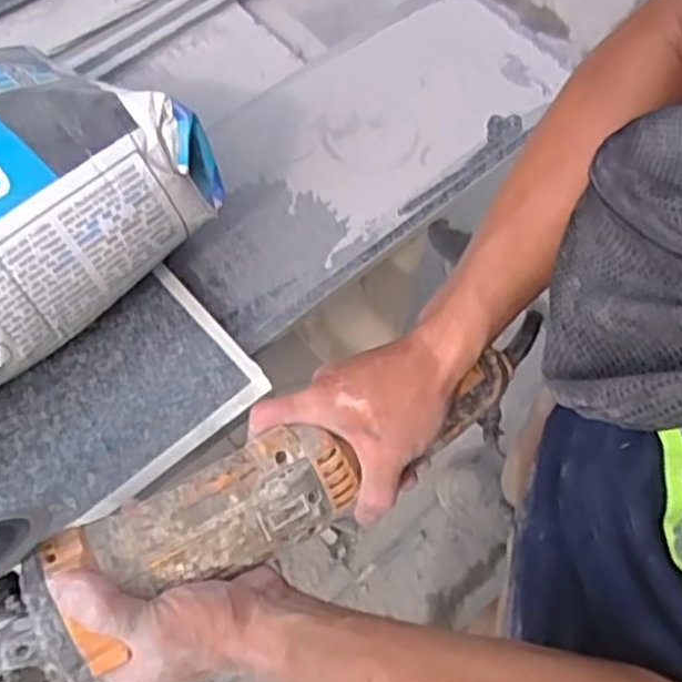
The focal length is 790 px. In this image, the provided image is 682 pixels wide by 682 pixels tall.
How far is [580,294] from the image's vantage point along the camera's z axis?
33.4cm

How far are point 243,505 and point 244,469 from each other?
2.1cm

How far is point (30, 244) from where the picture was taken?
1.662ft

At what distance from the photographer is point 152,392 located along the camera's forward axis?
585 mm

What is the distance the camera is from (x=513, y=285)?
0.455 meters

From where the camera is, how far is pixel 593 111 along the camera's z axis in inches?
17.13

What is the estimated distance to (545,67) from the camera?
75.4 cm

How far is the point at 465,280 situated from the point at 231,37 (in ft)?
1.520

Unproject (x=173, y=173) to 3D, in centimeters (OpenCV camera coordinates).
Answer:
(-11.7, -11.7, 53.9)

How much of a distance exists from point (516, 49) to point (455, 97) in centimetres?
8.3

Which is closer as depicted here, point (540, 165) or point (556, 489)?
point (540, 165)

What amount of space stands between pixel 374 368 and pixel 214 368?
17.3cm

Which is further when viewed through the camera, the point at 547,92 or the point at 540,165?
the point at 547,92

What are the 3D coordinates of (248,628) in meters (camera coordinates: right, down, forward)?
(-0.049, 0.149, 0.415)

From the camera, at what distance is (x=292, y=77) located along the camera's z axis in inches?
29.34

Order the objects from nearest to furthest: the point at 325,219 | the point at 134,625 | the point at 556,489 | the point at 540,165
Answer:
the point at 134,625
the point at 540,165
the point at 556,489
the point at 325,219

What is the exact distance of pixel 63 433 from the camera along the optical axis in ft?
1.868

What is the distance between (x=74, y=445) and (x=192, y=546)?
0.182 meters

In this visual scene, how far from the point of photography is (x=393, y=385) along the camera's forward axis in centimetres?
45.8

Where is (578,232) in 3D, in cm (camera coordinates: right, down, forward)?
(10.7, -5.0, 36.1)

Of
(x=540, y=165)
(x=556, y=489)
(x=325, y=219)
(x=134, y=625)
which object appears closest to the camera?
(x=134, y=625)

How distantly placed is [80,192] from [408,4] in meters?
0.433
